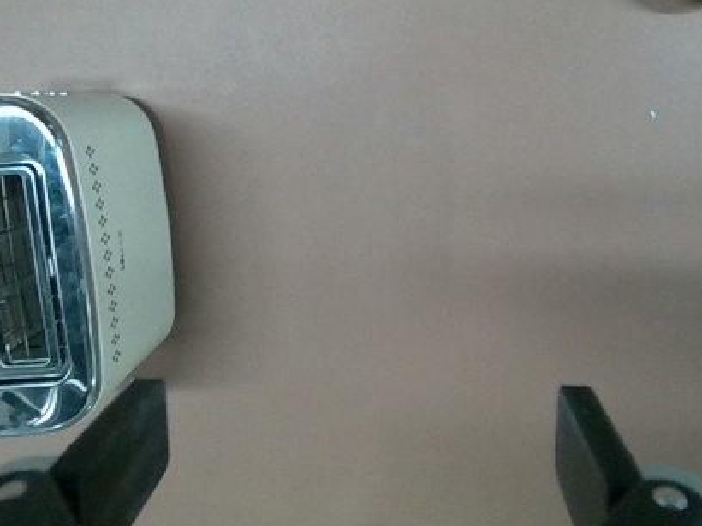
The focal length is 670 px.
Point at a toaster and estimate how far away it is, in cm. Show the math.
Pixel: (47, 175)
Edge pixels: (1, 93), (43, 431)
Apparent size = sqrt((43 - 1)**2 + (431 - 93)**2) = 341 px
Physical size ~ 24.9 cm
Depth = focal length * physical size / apparent size = 670 * 24.9 / 341 = 48.9 cm
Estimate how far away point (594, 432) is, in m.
0.13
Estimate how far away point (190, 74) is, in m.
0.62
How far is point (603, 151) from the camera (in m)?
0.62
